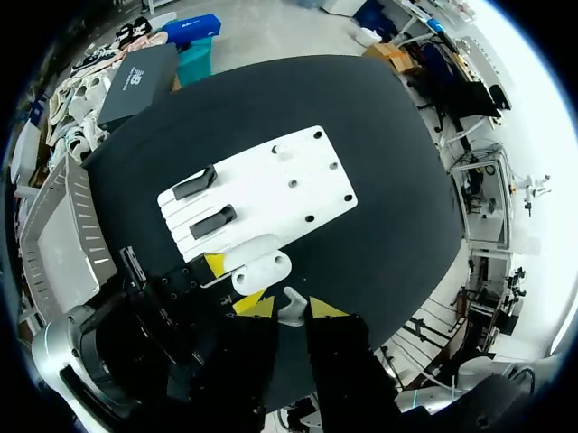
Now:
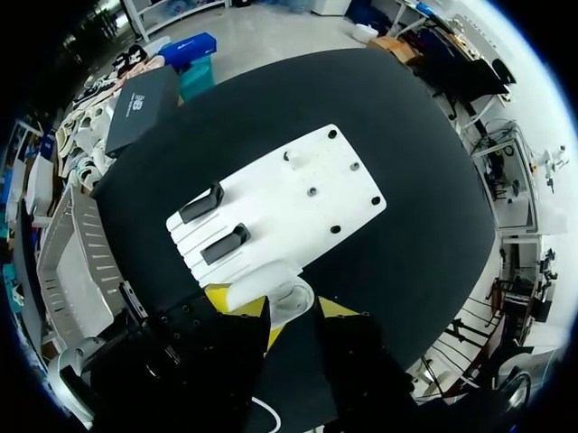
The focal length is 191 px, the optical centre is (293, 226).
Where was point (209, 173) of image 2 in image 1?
[201, 156]
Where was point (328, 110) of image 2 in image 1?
[318, 113]
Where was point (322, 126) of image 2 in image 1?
[310, 127]
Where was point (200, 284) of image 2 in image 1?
[184, 257]
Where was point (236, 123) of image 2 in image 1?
[232, 113]
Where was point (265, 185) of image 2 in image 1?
[252, 173]
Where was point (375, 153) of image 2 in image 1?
[353, 156]
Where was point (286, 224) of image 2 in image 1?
[267, 209]
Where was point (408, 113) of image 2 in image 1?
[392, 123]
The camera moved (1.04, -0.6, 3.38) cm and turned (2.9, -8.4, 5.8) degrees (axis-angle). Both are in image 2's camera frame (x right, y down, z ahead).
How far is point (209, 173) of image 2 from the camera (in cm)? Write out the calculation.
In image 1: (201, 156)
Lens distortion: too large to triangulate
Estimated depth ≈ 25.0 cm
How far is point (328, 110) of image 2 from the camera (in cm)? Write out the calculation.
In image 1: (318, 113)
Lens distortion: too large to triangulate
Estimated depth ≈ 27.8 cm
